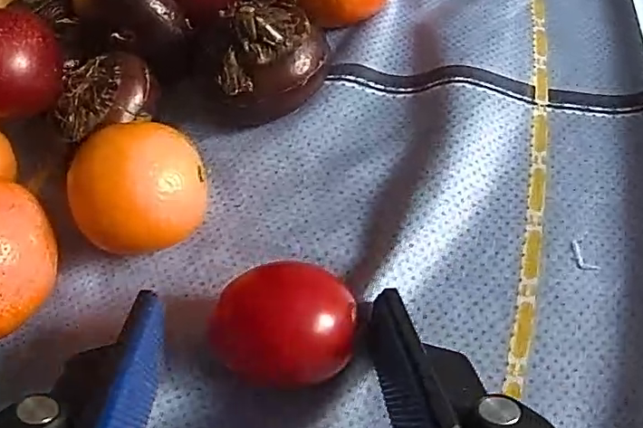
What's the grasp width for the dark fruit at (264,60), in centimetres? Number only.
3.9
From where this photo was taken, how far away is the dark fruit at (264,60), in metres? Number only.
0.161
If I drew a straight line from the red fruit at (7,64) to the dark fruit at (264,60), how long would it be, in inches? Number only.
3.1
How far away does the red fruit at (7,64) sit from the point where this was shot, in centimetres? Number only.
15.3
